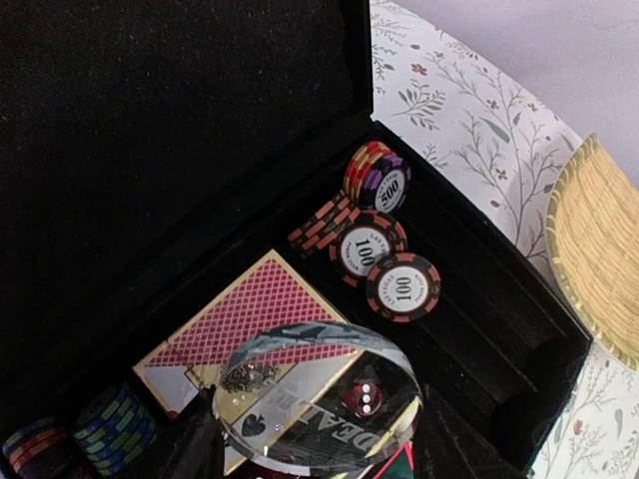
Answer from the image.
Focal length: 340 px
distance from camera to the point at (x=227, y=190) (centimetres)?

16.0 centimetres

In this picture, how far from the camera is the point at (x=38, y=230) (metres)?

0.098 metres

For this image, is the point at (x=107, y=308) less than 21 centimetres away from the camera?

Yes

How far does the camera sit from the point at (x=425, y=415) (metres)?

0.080 metres

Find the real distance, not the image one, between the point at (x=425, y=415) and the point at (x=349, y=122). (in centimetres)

15.8 centimetres

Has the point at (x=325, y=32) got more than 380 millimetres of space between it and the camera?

No

